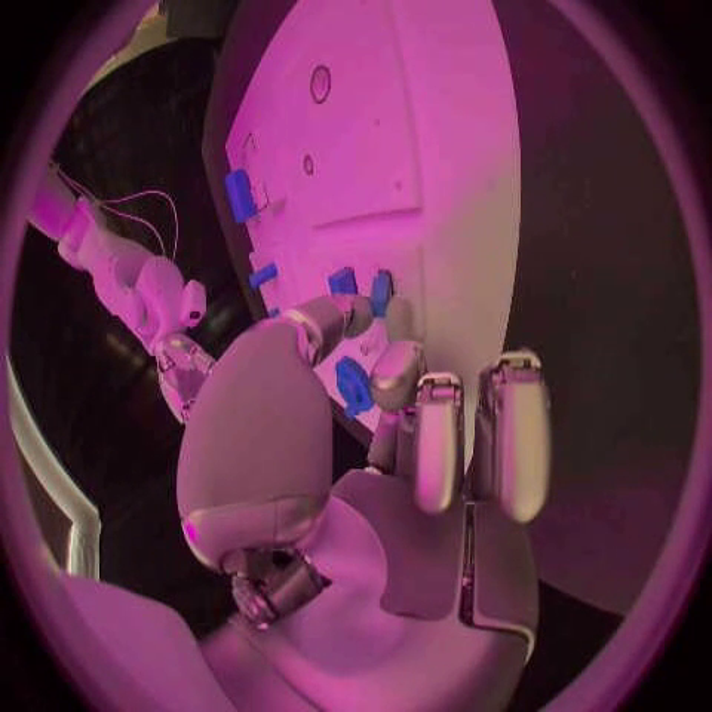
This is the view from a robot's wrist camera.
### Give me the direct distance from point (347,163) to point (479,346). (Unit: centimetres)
Straight line: 12.2cm.

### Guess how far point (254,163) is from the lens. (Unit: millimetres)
It's about 156mm away.

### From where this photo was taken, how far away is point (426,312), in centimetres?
I'd estimate 12.4cm.

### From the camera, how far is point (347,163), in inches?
That's 4.1in.

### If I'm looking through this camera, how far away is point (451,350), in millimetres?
It's 124mm away.

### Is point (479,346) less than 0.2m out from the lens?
Yep.

